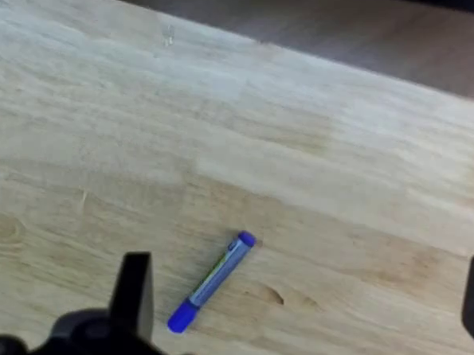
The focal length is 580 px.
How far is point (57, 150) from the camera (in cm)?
59.0
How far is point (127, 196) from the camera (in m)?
0.588
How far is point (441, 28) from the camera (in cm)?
135.2
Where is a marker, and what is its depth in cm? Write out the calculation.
Position in the image: (211, 282)
Opposite edges: (171, 331), (250, 234)
Size in the image = sqrt((250 - 171)^2 + (331 - 234)^2) = 125 px
True size: about 12.9 cm
Distance = focal length * true size / size in the image = 580 * 12.9 / 125 = 59.9 cm
